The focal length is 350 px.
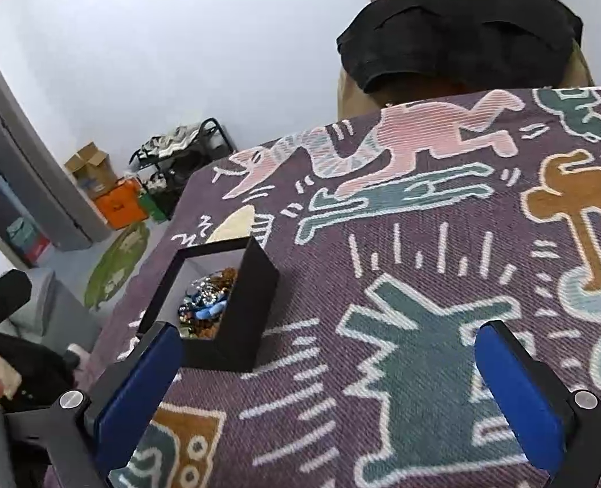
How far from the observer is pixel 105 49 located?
1.67 meters

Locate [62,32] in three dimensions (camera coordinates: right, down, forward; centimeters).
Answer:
(-159.8, -133.4, 158.2)

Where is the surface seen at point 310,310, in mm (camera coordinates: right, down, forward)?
(9, 61, 322)

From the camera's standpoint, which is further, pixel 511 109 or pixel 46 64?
pixel 46 64

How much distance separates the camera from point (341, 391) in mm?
251

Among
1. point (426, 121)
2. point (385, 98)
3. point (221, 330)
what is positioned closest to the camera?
point (221, 330)

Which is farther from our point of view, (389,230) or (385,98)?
(385,98)

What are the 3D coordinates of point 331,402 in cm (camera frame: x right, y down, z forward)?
(2.2, 12.1, 24.7)

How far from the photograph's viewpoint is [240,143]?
202.6 centimetres

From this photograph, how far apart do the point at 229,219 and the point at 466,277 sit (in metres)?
0.33

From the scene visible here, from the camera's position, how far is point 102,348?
1.268ft

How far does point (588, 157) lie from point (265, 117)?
177.2cm

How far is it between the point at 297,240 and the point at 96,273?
2431 mm

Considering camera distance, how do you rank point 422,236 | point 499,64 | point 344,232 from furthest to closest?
point 499,64 > point 344,232 > point 422,236

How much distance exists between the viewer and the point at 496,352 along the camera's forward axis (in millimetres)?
90

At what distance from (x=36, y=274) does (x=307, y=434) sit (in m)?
1.71

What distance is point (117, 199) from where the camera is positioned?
94.56 inches

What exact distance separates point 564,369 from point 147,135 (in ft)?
7.85

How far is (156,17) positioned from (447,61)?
168.9 cm

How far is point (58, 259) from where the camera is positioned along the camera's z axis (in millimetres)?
2821

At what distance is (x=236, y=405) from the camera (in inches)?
10.92

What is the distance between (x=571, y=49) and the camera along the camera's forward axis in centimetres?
40.6

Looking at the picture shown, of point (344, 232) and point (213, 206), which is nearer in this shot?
point (344, 232)
